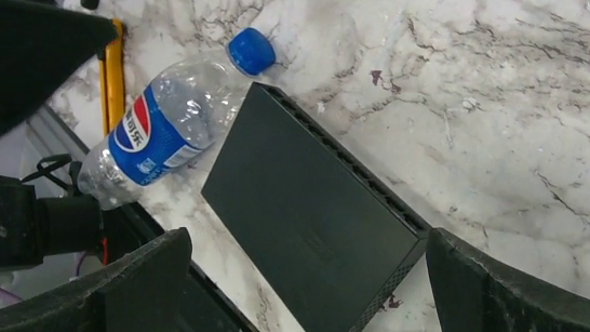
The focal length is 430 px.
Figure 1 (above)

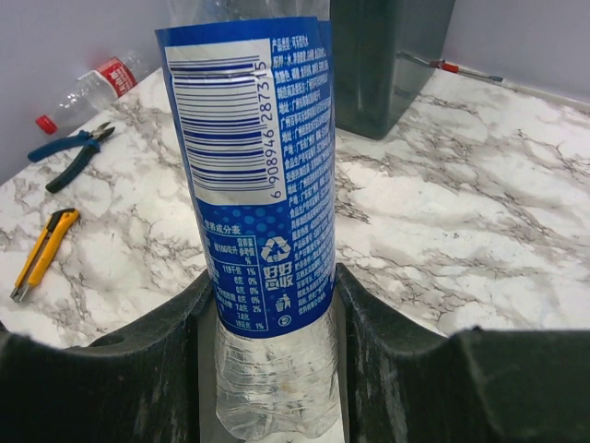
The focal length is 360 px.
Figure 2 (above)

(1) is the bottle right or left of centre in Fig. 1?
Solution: left
